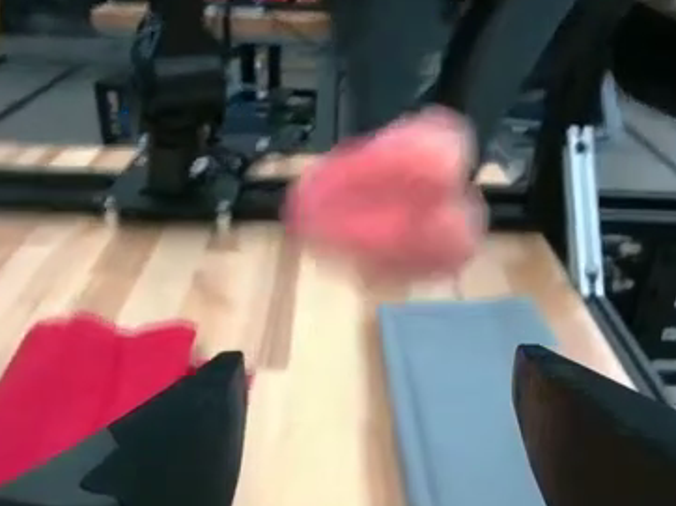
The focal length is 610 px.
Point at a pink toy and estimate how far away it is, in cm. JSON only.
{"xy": [383, 204], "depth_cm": 9.2}
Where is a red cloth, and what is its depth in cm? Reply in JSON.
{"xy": [88, 368], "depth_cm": 38.3}
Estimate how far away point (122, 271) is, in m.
0.507
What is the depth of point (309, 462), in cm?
33.8
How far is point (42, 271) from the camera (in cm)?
50.3
